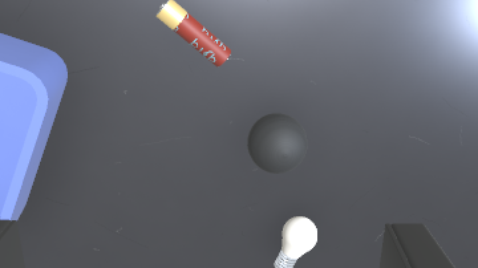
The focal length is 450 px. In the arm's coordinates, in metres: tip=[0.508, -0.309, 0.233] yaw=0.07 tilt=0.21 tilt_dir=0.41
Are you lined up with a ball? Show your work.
Ball: pixel (276, 143)
Going straight down, the gripper lands at: (173, 71)
Gap right in the picture ≈ 0.060 m
Gap up in the picture ≈ -0.039 m
Picture right, in the arm's axes = (cos(yaw), sin(yaw)) = (cos(0.07), sin(0.07)) = (0.998, 0.070)
Picture up, in the arm's axes = (-sin(yaw), cos(yaw)) = (-0.070, 0.998)
Move = gap right * picture right + gap up * picture up = 0.060 * (0.998, 0.070) + (-0.039) * (-0.070, 0.998) = (0.063, -0.035) m
Target = tip + move = (0.508, -0.309) + (0.063, -0.035) = (0.571, -0.344) m
Length of the move = sqrt(0.063^2 + (-0.035)^2) = 0.072 m
Lined up (within 0.02 m)? 0.072 >= 0.02, so no
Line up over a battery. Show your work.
Battery: pixel (193, 32)
Going straight down, the gripper lands at: (173, 71)
Gap right in the picture ≈ 0.012 m
Gap up in the picture ≈ 0.027 m
Picture right, in the arm's axes = (cos(yaw), sin(yaw)) = (cos(0.07), sin(0.07)) = (0.998, 0.070)
Picture up, in the arm's axes = (-sin(yaw), cos(yaw)) = (-0.070, 0.998)
Move = gap right * picture right + gap up * picture up = 0.012 * (0.998, 0.070) + 0.027 * (-0.070, 0.998) = (0.010, 0.028) m
Target = tip + move = (0.508, -0.309) + (0.010, 0.028) = (0.518, -0.281) m
Length of the move = sqrt(0.010^2 + 0.028^2) = 0.030 m
Lined up before the move (within 0.02 m)? 0.030 >= 0.02, so no
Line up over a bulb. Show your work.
Bulb: pixel (295, 242)
Going straight down, the gripper lands at: (173, 71)
Gap right in the picture ≈ 0.080 m
Gap up in the picture ≈ -0.121 m
Picture right, in the arm's axes = (cos(yaw), sin(yaw)) = (cos(0.07), sin(0.07)) = (0.998, 0.070)
Picture up, in the arm's axes = (-sin(yaw), cos(yaw)) = (-0.070, 0.998)
Move = gap right * picture right + gap up * picture up = 0.080 * (0.998, 0.070) + (-0.121) * (-0.070, 0.998) = (0.088, -0.115) m
Target = tip + move = (0.508, -0.309) + (0.088, -0.115) = (0.596, -0.424) m
Length of the move = sqrt(0.088^2 + (-0.115)^2) = 0.145 m
Lined up before the move (within 0.02 m)? 0.145 >= 0.02, so no
